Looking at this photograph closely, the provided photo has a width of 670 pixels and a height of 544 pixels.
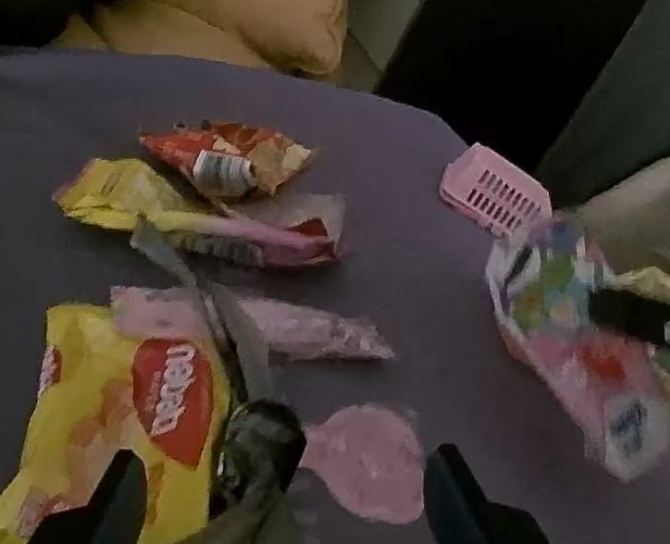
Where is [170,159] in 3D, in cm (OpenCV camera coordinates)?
(-8.3, -5.9, 28.1)

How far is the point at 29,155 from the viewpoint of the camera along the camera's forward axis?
259mm

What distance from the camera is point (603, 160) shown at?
1.916 ft

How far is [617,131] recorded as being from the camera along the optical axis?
560mm

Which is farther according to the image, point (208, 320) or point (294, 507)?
point (208, 320)

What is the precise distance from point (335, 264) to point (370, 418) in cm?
9.4

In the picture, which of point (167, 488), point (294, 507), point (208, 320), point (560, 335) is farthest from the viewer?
point (560, 335)

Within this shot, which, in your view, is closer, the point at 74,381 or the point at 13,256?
the point at 74,381

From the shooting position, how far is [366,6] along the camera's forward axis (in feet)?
9.376

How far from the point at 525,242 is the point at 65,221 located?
20.0 cm

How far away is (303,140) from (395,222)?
0.089 m

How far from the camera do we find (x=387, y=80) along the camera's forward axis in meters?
0.973

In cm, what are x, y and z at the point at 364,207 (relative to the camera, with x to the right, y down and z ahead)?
(1.8, -3.9, 34.6)

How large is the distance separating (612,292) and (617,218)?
1.490ft

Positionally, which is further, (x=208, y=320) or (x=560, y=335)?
(x=560, y=335)

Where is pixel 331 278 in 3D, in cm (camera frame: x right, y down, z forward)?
(-0.2, 0.3, 27.7)

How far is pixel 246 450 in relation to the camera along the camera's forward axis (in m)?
0.149

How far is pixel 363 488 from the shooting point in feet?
0.632

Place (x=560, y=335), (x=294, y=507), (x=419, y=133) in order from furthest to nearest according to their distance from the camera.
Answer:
(x=419, y=133) > (x=560, y=335) > (x=294, y=507)

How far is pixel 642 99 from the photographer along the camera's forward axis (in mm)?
536

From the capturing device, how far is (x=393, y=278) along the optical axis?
0.301 m

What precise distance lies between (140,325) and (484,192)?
10.74 inches

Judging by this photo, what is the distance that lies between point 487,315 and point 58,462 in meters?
0.239
